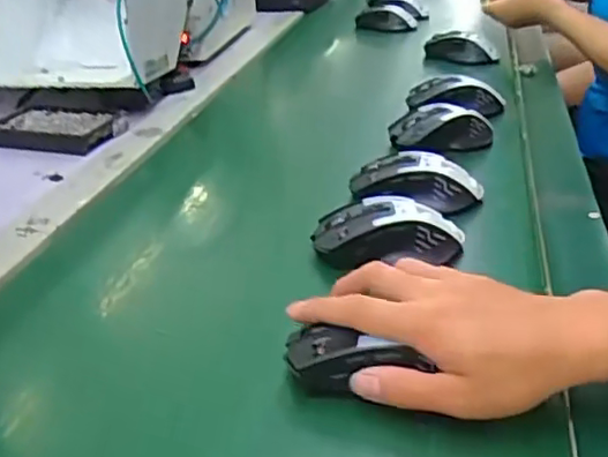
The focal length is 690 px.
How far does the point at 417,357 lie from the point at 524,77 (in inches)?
25.33

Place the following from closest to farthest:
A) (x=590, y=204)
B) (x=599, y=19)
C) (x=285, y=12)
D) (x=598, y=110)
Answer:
(x=590, y=204) → (x=599, y=19) → (x=598, y=110) → (x=285, y=12)

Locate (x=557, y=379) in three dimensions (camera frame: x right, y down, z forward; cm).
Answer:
(12.9, 7.7, 35.2)

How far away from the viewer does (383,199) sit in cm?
55.1

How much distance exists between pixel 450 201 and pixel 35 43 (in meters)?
0.669

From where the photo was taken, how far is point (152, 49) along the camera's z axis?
855mm

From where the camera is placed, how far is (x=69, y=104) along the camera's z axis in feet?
2.816

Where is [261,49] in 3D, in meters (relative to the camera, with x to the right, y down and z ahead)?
(-0.077, -0.322, 1.238)

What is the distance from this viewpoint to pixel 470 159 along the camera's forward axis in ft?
2.279

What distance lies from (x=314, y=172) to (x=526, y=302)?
884 mm

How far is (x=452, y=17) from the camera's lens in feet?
5.701

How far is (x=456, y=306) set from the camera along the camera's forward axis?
373 mm

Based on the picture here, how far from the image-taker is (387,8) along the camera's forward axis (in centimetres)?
126.9

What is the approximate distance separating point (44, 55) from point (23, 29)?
0.048m

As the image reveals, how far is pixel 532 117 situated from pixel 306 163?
49.8 centimetres

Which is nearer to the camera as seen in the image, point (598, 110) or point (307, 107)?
point (598, 110)

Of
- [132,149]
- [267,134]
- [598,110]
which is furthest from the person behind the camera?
[267,134]

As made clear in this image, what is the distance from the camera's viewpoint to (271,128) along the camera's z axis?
120.1cm

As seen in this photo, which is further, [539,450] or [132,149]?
[132,149]

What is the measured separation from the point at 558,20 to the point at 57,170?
2.419 ft

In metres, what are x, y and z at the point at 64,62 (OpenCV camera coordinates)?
(-0.335, -0.231, 0.965)

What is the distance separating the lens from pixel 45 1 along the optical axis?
3.210 ft
